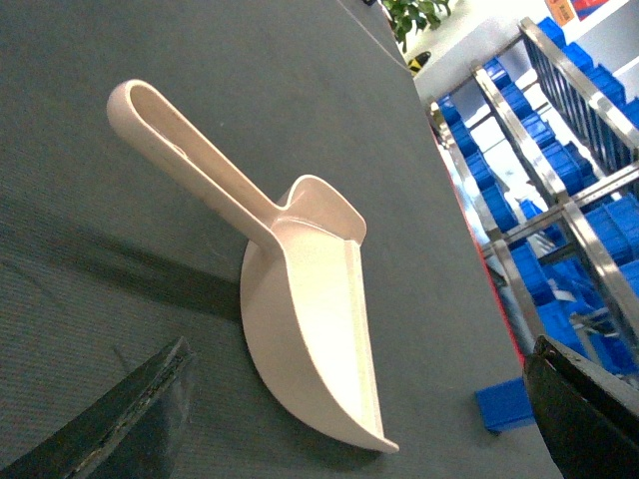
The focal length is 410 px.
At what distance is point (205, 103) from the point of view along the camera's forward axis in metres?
0.41

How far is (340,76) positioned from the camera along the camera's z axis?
81.3 cm

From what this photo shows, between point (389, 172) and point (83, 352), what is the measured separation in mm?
605

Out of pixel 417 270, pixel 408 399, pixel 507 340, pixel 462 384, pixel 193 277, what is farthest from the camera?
pixel 507 340

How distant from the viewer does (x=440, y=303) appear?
59.3cm

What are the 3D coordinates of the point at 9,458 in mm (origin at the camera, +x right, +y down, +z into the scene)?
(-138, 91, 171)

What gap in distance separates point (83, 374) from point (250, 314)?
9.6 cm

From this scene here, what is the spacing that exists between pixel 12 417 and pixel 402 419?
1.017ft

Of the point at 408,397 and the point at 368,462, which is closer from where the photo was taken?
the point at 368,462

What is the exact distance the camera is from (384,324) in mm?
447

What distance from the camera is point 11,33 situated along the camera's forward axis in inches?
11.06

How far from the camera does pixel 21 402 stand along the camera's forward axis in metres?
0.18

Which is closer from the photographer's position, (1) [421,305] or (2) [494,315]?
(1) [421,305]

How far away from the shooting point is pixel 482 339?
64.8 centimetres

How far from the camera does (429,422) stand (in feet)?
1.36

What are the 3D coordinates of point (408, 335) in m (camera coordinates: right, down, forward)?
(0.093, 0.104, 0.473)

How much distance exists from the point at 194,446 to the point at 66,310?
10.4cm

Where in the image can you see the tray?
[309, 318]
